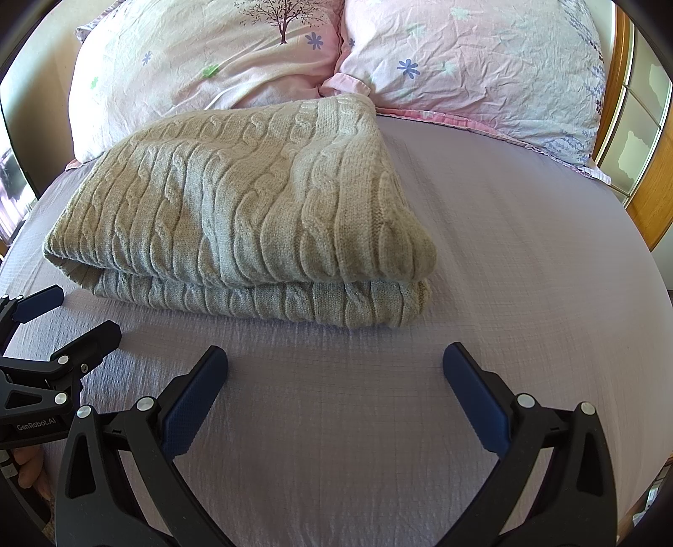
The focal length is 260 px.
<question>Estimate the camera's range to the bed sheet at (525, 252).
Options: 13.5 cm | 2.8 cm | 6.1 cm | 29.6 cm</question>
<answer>13.5 cm</answer>
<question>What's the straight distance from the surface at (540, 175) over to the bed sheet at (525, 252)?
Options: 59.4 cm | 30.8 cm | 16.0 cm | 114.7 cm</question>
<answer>16.0 cm</answer>
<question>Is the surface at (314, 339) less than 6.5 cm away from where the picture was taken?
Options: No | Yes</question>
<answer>No</answer>
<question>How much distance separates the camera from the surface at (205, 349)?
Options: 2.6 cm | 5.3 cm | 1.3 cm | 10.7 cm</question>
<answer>10.7 cm</answer>
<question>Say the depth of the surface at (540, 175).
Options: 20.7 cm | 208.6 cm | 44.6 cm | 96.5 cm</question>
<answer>20.7 cm</answer>
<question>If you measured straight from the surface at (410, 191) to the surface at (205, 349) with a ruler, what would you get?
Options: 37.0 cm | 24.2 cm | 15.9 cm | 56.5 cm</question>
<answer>15.9 cm</answer>
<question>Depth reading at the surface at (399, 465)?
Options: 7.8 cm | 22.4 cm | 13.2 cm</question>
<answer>7.8 cm</answer>
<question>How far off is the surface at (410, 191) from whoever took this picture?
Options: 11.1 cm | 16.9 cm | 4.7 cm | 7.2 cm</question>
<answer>16.9 cm</answer>
